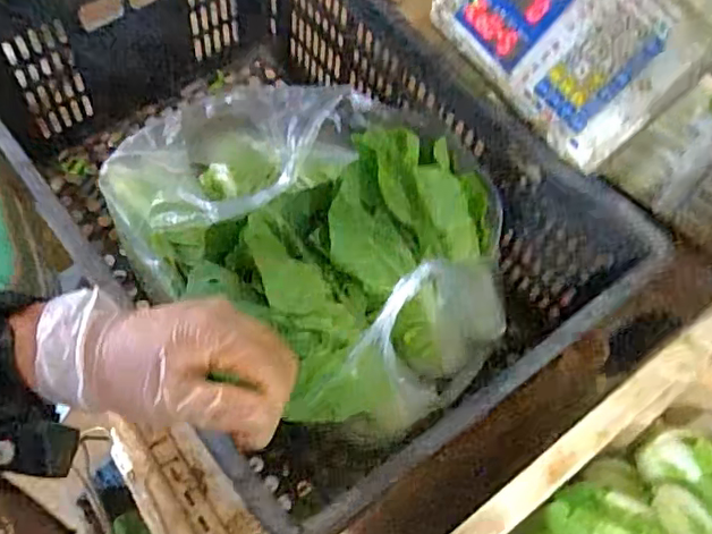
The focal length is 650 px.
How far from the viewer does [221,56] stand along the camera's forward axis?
2.860ft

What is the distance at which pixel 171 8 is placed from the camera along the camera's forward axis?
0.74 metres

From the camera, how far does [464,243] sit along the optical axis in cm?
59.2

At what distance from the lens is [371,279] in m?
0.59

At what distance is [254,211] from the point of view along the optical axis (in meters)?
0.57

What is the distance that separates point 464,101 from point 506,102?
0.138ft

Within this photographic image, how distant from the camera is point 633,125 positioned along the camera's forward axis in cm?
61.9

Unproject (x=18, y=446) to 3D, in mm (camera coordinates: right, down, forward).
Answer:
(-182, 97, 325)

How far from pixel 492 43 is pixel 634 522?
471 mm

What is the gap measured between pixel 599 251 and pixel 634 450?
193 millimetres

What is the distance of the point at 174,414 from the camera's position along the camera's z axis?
294 millimetres

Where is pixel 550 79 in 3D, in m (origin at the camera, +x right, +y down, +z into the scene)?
(0.175, -0.167, 0.651)

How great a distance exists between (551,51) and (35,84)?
1.765 ft

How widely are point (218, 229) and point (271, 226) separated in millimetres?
48

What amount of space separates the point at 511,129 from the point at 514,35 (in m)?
0.09

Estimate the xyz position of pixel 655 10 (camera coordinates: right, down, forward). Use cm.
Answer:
(24.1, -20.5, 59.4)

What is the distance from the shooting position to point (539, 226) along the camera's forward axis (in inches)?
26.32

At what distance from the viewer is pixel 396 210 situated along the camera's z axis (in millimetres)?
577
